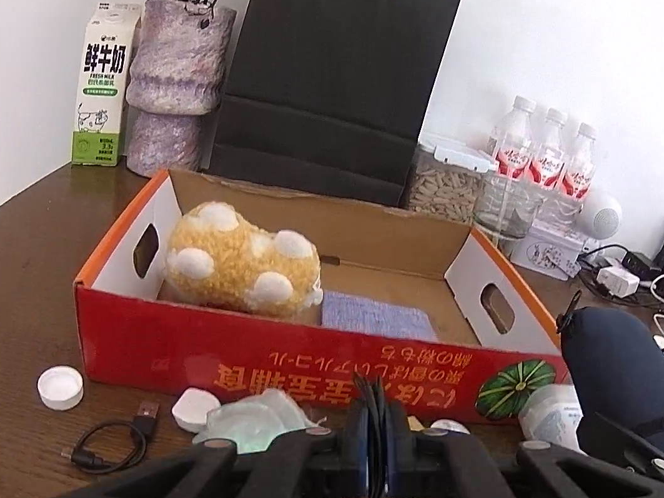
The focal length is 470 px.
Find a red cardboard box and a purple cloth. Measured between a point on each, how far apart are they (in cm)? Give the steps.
Red cardboard box: at (212, 338), depth ≈ 24.5 cm
Purple cloth: at (344, 312), depth ≈ 38.9 cm
Offset across the image ≈ 6.4 cm
Depth offset = 38.9 − 24.5 = 14.4 cm
Straight-line distance = √(offset across the image² + depth offset²) = √(6.4² + 14.4²) = 15.8 cm
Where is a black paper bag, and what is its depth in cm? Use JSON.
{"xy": [334, 70], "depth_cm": 52.2}
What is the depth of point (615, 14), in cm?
58.3
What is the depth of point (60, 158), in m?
0.62
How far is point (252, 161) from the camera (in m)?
0.56
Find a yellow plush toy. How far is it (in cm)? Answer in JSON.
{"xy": [223, 262], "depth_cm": 26.8}
